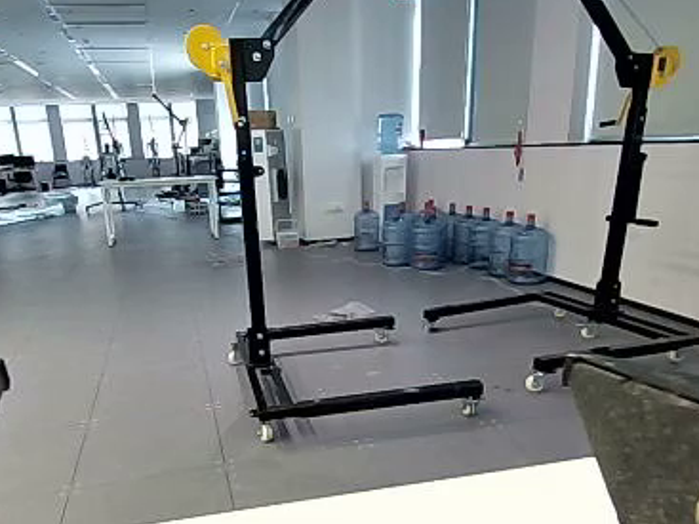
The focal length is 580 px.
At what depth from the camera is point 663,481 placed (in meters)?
0.077

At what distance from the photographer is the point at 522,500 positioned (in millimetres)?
449

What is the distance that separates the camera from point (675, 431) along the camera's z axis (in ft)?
0.248

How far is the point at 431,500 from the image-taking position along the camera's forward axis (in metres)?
0.446

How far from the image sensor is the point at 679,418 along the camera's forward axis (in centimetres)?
7.5

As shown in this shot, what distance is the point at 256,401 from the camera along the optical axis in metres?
2.404

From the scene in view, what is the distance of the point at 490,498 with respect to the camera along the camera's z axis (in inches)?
17.65

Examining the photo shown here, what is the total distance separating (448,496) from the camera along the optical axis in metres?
0.450

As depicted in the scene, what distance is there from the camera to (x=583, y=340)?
3.105 metres
